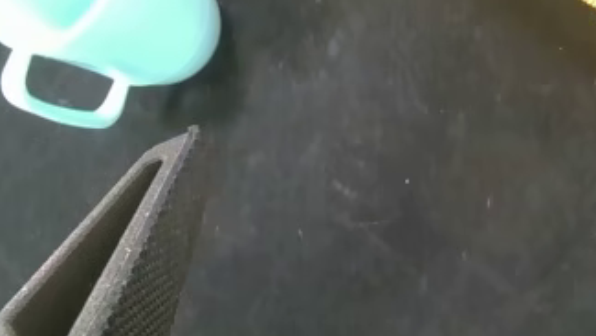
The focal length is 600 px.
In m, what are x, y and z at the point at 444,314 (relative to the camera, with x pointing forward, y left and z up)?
(0.279, -0.071, -0.071)

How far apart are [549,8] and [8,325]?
0.269 m

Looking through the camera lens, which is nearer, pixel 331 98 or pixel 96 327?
pixel 96 327

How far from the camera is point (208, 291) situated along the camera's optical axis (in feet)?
1.080

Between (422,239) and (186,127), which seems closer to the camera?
(422,239)

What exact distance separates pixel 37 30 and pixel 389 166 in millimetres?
173

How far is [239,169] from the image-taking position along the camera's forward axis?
1.083ft

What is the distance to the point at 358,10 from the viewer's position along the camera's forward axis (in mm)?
314

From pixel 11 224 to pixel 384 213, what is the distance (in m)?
0.232

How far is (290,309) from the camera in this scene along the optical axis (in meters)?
0.310

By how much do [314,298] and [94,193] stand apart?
0.147m

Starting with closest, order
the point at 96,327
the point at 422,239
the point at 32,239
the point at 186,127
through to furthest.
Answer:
the point at 96,327, the point at 422,239, the point at 186,127, the point at 32,239

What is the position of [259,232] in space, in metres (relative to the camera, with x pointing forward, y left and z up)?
(0.322, 0.019, -0.034)

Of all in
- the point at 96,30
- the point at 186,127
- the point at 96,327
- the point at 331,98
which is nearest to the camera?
the point at 96,327

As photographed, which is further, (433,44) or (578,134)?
(433,44)

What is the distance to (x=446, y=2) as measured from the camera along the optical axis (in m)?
0.297

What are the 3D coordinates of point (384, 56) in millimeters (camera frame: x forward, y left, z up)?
(306, -45, 58)

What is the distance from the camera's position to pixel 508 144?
27.7 cm

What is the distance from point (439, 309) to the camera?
0.281m

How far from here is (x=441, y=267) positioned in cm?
28.3

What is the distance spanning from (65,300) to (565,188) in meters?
0.235

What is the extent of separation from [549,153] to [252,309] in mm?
171

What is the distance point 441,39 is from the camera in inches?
11.65
